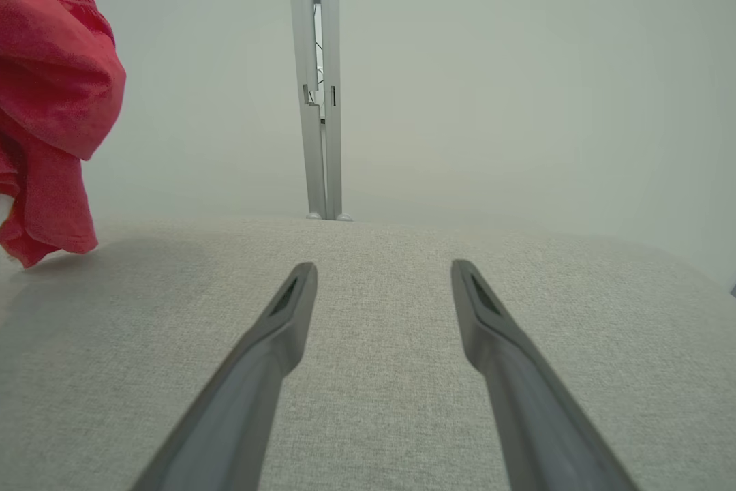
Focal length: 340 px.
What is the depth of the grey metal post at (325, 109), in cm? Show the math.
True size ≈ 8.1 cm
Endpoints: (299, 111), (341, 109)
Size in pixels = √((341 − 299)² + (111 − 109)²) = 42 px
Distance from the camera = focal length × true size ÷ size in pixels = 340 × 8.1 ÷ 42 = 65.6 cm
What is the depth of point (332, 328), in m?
0.26
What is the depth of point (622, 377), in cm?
23.3
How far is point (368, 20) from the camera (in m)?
0.56
